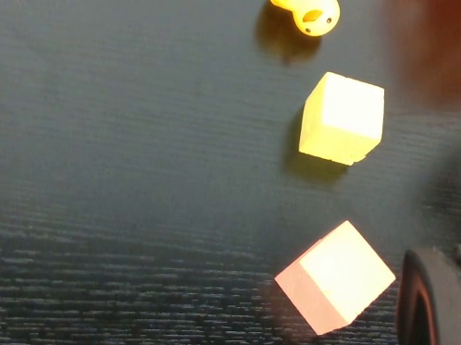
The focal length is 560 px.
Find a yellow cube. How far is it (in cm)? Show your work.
Location: (343, 112)
Edge pixels: (332, 160), (354, 79)
Size in pixels = √((354 − 332)² + (160 − 79)²) = 84 px
Physical size ≈ 5.0 cm
Distance from the camera = focal length × physical size ÷ size in pixels = 560 × 5.0 ÷ 84 = 33.3 cm
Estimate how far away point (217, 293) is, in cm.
29.2
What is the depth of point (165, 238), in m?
0.299
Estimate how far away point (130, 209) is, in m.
0.302
